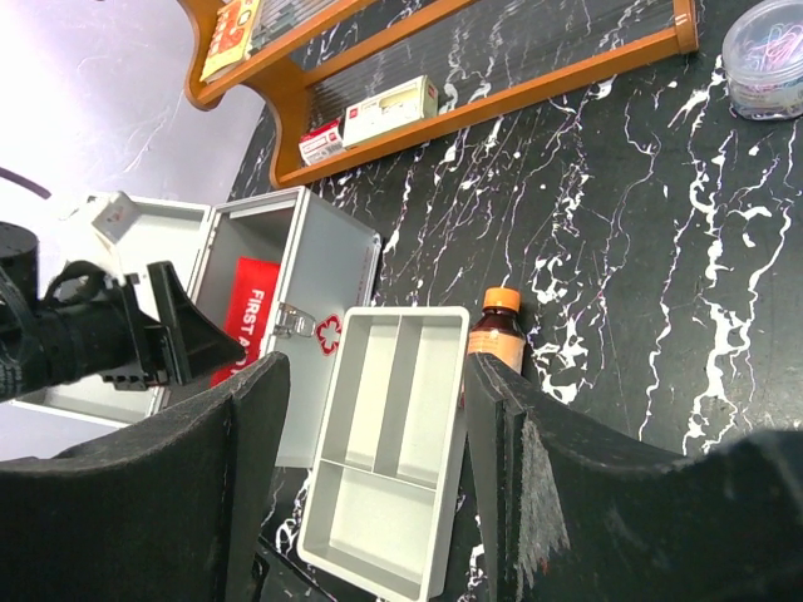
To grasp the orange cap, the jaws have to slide right.
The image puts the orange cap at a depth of 39.3 centimetres.
